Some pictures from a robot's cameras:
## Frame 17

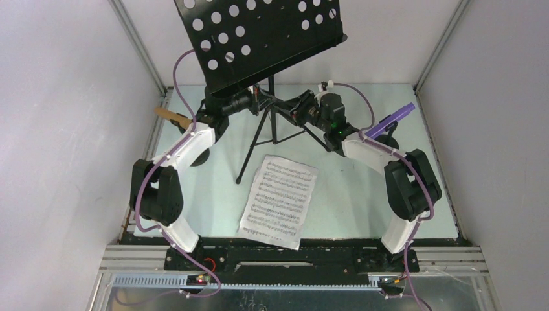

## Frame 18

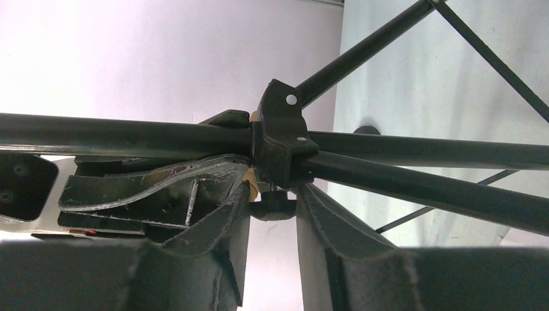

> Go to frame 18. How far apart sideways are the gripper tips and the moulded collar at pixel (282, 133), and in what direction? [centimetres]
right by 0.4 cm
